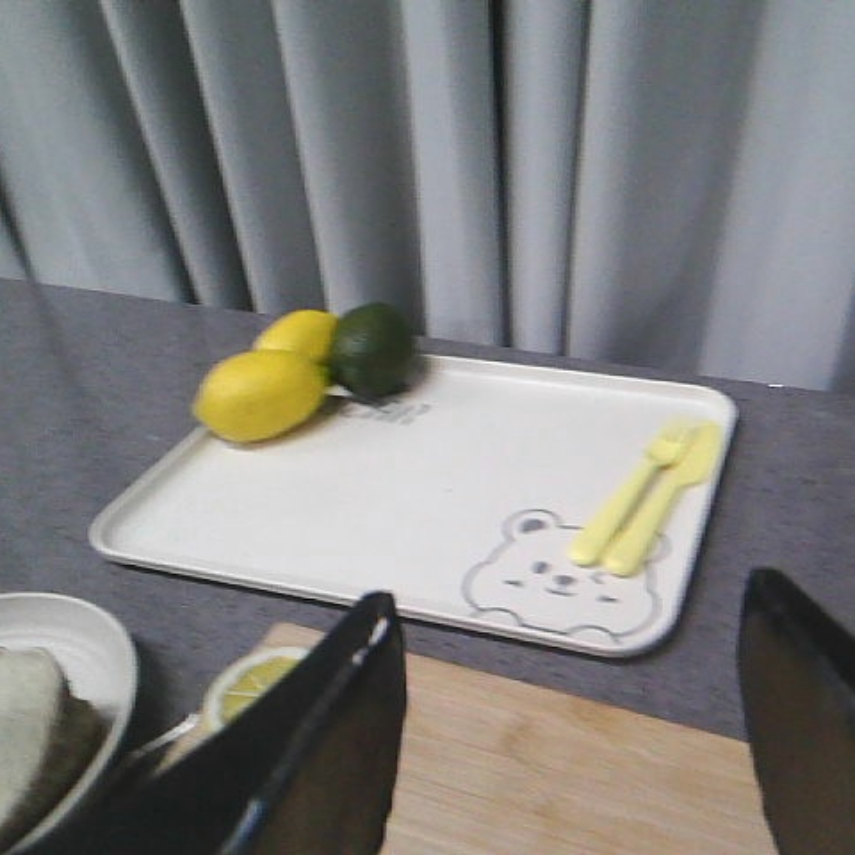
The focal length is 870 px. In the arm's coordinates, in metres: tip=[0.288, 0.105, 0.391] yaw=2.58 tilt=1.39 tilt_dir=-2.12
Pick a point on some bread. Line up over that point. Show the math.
Bread: at (50, 731)
Where the gripper would land: below the image
Error right in the image ≈ -0.239 m
Error up in the image ≈ 0.170 m
Image right, in the arm's axes = (cos(yaw), sin(yaw)) = (cos(2.58), sin(2.58)) = (-0.846, 0.533)
Image up, in the arm's axes = (-sin(yaw), cos(yaw)) = (-0.533, -0.846)
Move = error right * image right + error up * image up = -0.239 * (-0.846, 0.533) + 0.170 * (-0.533, -0.846) = (0.112, -0.271) m
New position = tip + move = (0.288, 0.105) + (0.112, -0.271) = (0.400, -0.166) m
Distance to move = sqrt(0.112^2 + (-0.271)^2) = 0.293 m
Lined up before moving (within 0.02 m)? 0.293 >= 0.02, so no
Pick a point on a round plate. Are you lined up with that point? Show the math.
Round plate: at (89, 642)
Where the gripper would land: below the image
Error right in the image ≈ -0.269 m
Error up in the image ≈ 0.250 m
Image right, in the arm's axes = (cos(yaw), sin(yaw)) = (cos(2.58), sin(2.58)) = (-0.846, 0.533)
Image up, in the arm's axes = (-sin(yaw), cos(yaw)) = (-0.533, -0.846)
Move = error right * image right + error up * image up = -0.269 * (-0.846, 0.533) + 0.250 * (-0.533, -0.846) = (0.094, -0.355) m
New position = tip + move = (0.288, 0.105) + (0.094, -0.355) = (0.382, -0.250) m
Distance to move = sqrt(0.094^2 + (-0.355)^2) = 0.367 m
Lined up (within 0.02 m)? 0.367 >= 0.02, so no
